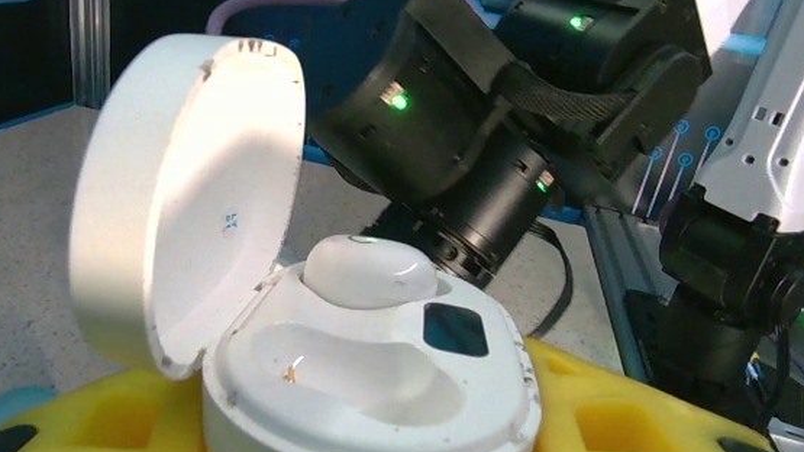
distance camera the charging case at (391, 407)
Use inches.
2.3
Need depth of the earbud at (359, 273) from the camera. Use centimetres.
7.5
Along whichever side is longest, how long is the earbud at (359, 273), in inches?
0.7
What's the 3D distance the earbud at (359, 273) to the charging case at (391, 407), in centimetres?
2.1
